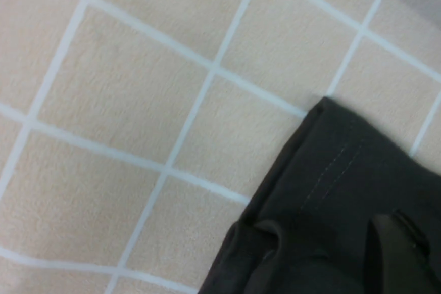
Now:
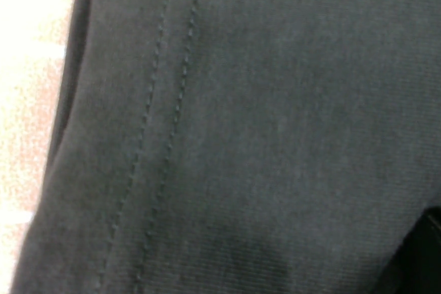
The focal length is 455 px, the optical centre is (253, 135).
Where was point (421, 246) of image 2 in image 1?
on the gripper
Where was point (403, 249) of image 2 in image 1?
on the gripper
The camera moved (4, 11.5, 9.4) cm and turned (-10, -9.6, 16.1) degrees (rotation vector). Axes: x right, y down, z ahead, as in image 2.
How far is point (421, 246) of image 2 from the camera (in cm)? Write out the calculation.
In image 1: it moves with the camera, so can't triangulate
Depth ≈ 9.7 cm
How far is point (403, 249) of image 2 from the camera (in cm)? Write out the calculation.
In image 1: it moves with the camera, so can't triangulate
Depth ≈ 10.1 cm
